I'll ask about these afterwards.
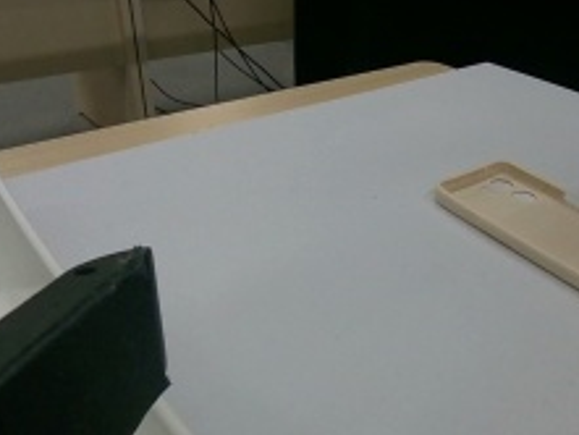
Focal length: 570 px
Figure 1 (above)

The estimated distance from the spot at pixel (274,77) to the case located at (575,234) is 1.83 meters.
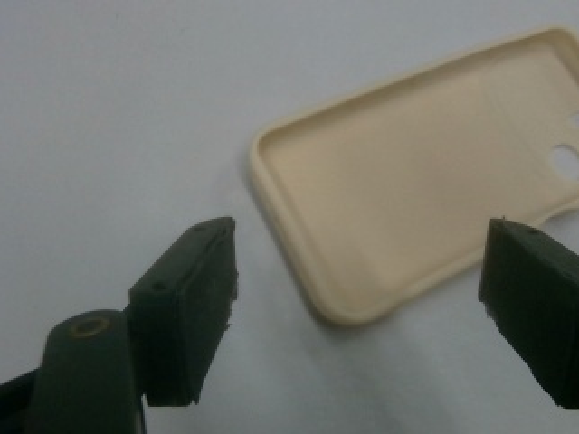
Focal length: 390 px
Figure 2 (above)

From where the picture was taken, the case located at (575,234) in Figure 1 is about 0.36 meters away.
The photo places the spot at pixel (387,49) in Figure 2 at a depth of 0.17 meters.
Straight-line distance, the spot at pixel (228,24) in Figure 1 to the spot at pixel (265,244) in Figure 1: 1.62 meters.
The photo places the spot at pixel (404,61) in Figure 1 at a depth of 1.47 meters.
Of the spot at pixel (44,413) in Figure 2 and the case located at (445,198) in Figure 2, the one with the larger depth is the case located at (445,198) in Figure 2.
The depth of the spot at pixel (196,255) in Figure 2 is 0.08 meters.
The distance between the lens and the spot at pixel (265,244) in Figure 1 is 0.35 meters.
